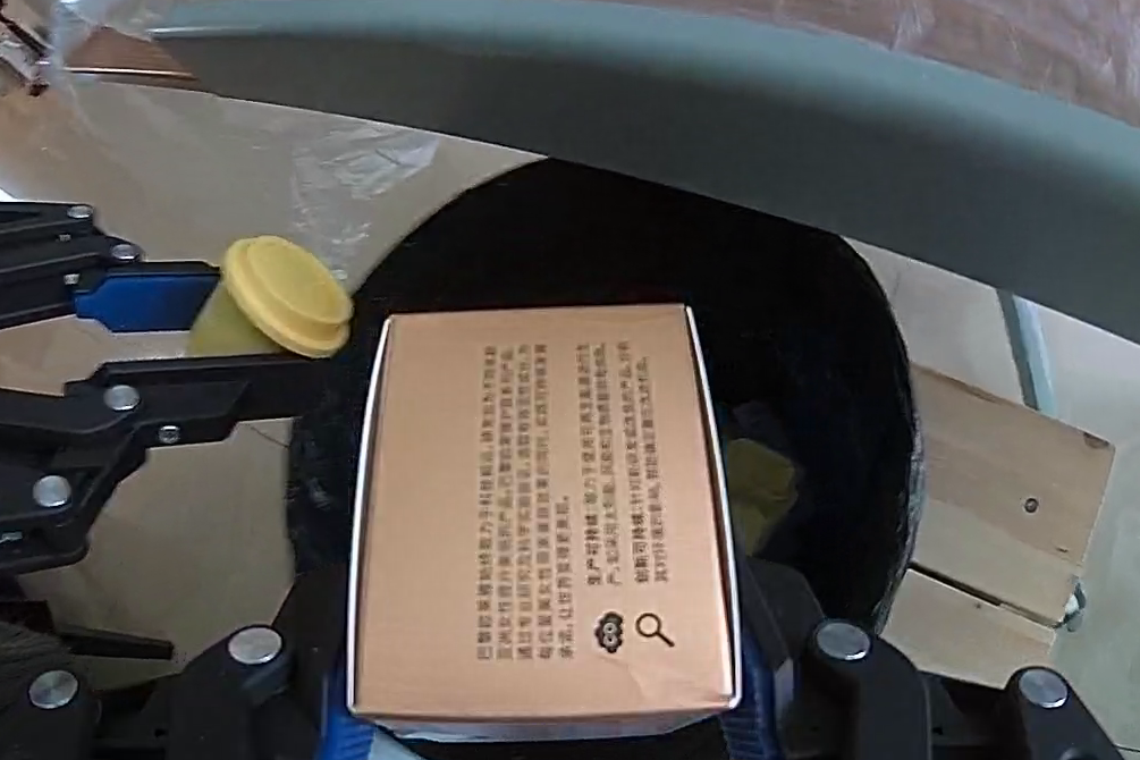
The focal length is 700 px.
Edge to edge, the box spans 4 centimeters.
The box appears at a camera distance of 8 centimeters.
